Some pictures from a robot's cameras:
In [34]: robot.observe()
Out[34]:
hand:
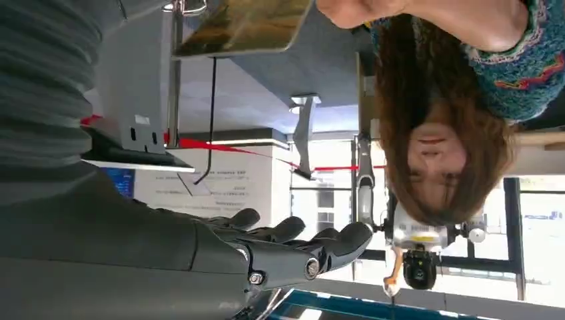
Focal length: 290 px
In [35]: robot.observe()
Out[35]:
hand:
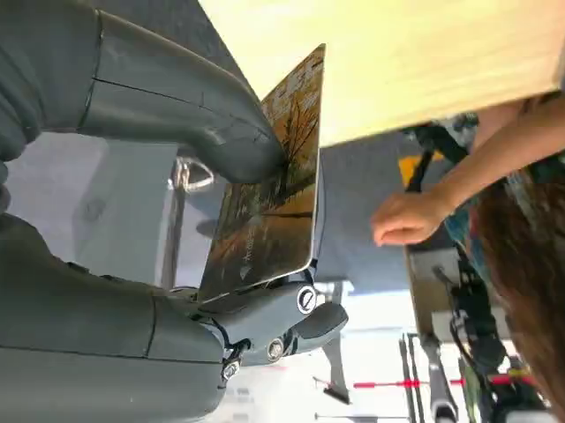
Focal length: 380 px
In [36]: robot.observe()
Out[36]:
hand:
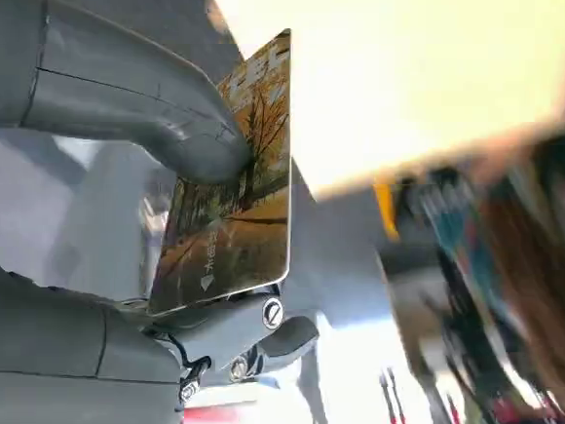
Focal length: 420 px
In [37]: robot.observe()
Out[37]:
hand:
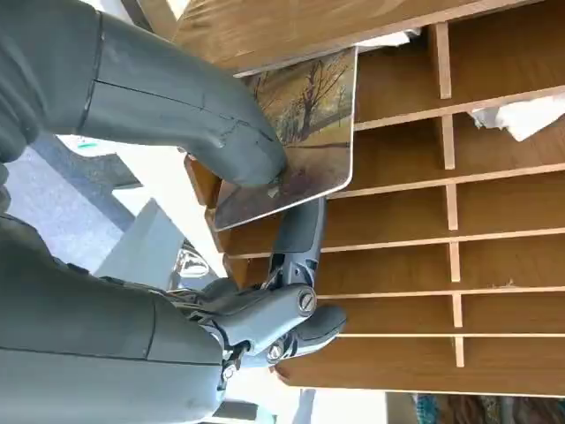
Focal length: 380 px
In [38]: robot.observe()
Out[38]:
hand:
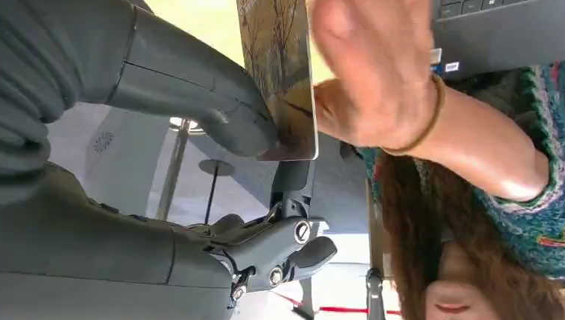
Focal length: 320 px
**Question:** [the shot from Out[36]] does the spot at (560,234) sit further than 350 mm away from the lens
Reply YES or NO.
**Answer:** YES.

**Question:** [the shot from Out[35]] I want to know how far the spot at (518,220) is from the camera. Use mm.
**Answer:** 585 mm.

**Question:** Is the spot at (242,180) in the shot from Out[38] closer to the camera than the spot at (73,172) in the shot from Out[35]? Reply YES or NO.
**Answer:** NO.

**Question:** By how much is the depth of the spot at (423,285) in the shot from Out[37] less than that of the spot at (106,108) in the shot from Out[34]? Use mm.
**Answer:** 884 mm.

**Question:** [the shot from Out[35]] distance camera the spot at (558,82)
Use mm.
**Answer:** 399 mm.

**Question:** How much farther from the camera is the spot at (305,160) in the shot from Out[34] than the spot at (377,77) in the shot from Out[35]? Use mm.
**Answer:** 2853 mm.

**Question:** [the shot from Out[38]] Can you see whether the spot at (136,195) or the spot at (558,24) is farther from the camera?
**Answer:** The spot at (136,195).

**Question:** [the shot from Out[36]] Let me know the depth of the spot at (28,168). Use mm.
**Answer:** 1525 mm.

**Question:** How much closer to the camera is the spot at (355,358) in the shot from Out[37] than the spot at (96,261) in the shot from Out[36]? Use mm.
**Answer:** 965 mm.

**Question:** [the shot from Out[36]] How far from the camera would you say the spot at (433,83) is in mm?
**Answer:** 436 mm.

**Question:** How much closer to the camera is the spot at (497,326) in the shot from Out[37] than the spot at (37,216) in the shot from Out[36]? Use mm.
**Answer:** 1624 mm.

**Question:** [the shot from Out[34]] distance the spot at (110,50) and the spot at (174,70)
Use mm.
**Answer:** 584 mm.

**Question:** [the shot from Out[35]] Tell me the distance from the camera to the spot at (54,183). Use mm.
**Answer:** 1905 mm.

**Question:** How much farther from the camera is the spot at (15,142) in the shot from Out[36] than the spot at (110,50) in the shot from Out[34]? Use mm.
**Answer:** 340 mm.

